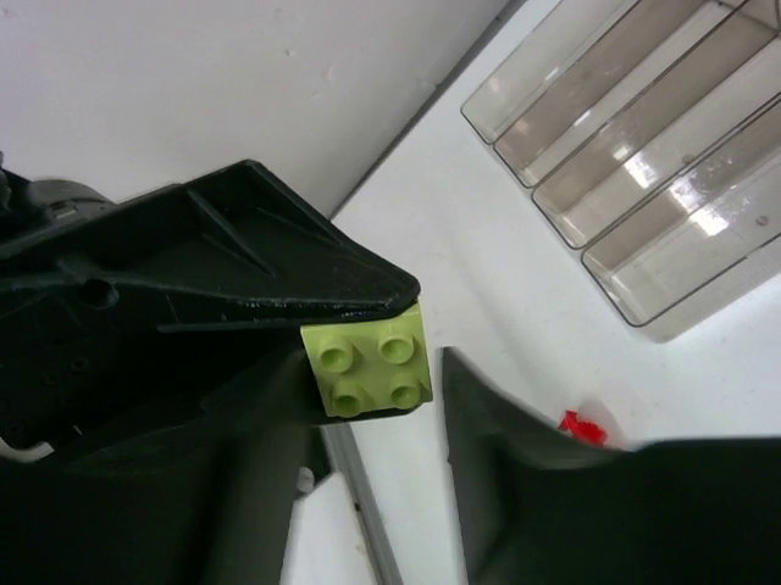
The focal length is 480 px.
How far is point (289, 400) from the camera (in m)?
0.121
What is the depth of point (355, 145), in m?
0.756
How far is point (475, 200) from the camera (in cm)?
55.0
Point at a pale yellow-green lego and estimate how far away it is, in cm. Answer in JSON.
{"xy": [369, 360], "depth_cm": 13.1}
